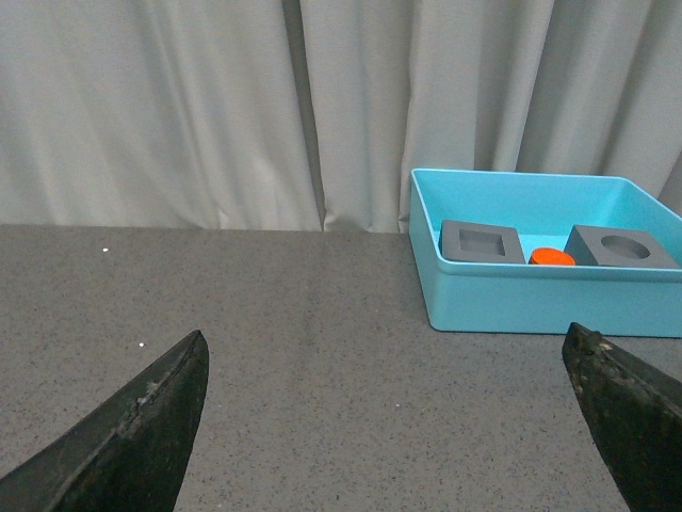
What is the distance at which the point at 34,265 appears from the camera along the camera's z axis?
57.3 cm

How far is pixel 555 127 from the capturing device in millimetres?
602

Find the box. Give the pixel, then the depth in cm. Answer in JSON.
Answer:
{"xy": [555, 299], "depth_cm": 44.9}

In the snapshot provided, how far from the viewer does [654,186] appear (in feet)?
2.08

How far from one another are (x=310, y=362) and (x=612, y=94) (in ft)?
1.81

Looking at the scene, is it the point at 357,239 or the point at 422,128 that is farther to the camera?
the point at 357,239

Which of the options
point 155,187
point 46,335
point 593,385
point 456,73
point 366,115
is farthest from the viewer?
point 155,187

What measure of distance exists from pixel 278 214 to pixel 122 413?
1.968 feet

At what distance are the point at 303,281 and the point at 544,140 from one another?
0.41 metres

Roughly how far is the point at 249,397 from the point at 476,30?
488 millimetres

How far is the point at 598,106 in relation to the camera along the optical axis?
58.6 cm

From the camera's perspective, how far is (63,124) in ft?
1.88

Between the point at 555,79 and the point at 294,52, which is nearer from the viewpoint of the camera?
the point at 294,52

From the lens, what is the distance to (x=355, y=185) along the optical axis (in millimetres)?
613

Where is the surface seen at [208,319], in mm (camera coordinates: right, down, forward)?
(-154, 66, 494)

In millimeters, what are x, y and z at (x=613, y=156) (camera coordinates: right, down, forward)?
(417, -162, 645)

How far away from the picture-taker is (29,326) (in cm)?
47.5

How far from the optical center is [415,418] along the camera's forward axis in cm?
38.9
